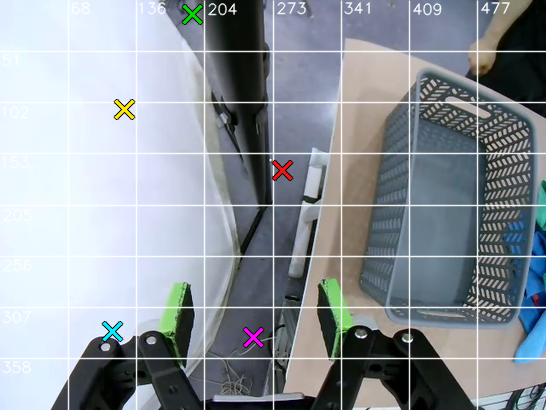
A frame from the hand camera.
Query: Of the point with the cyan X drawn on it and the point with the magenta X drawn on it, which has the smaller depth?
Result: The point with the cyan X drawn on it.
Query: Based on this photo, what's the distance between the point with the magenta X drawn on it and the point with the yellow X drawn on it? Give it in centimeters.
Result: Approx. 105.9 centimetres.
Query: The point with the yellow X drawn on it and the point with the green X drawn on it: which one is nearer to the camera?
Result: The point with the yellow X drawn on it.
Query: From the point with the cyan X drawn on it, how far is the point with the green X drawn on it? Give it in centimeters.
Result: Approx. 158.3 centimetres.
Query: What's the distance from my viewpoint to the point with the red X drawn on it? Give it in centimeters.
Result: Approx. 132.2 centimetres.
